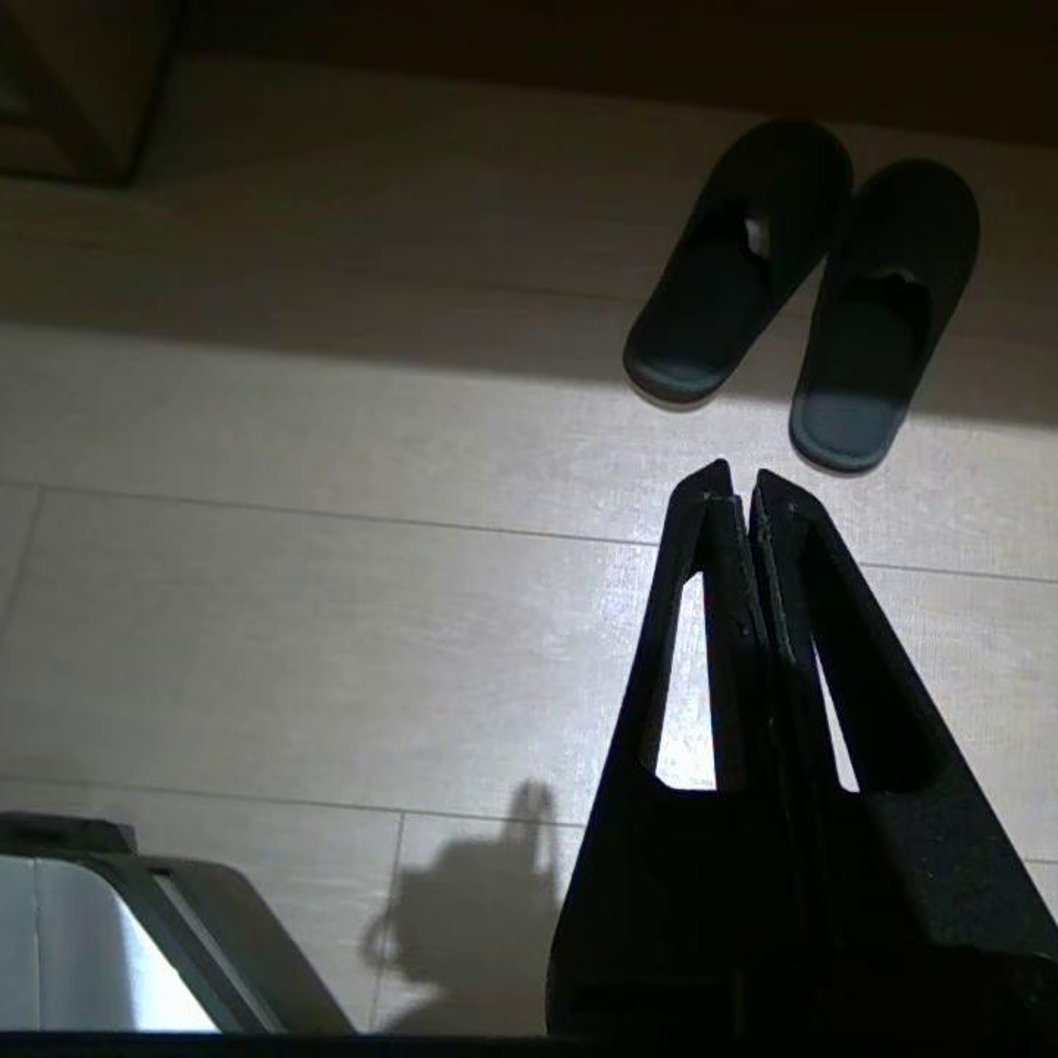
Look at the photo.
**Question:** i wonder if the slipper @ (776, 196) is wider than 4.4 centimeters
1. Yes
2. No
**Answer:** 1

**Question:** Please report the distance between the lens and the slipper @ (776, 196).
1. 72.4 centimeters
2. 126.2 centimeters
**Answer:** 1

